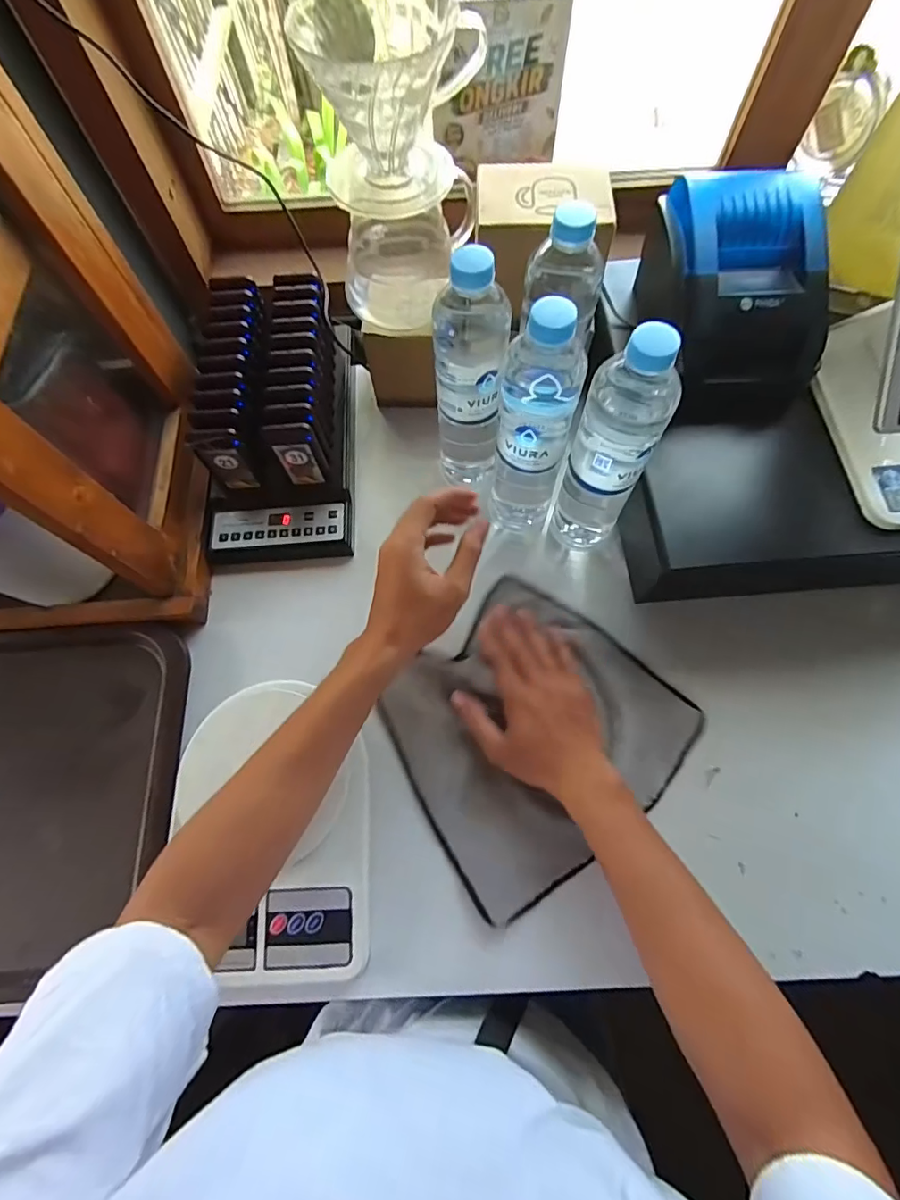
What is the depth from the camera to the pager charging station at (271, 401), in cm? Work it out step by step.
Edge pixels: (274, 276), (274, 563)
Real span across the view ≈ 29.6 cm
Span in pixels = 563 − 276 = 287 px
Focal length ≈ 500 px
Distance = focal length × real span ÷ span in pixels = 500 × 29.6 ÷ 287 = 51.6 cm
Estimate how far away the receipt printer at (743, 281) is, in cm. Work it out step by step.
Edge pixels: (730, 170), (730, 422)
Real span across the view ≈ 22.6 cm
Span in pixels = 422 − 170 = 252 px
Distance = focal length × real span ÷ span in pixels = 500 × 22.6 ÷ 252 = 44.8 cm
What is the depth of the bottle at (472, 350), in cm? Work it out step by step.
Edge pixels: (472, 243), (472, 485)
Real span across the view ≈ 21.3 cm
Span in pixels = 485 − 243 = 242 px
Distance = focal length × real span ÷ span in pixels = 500 × 21.3 ÷ 242 = 44.0 cm
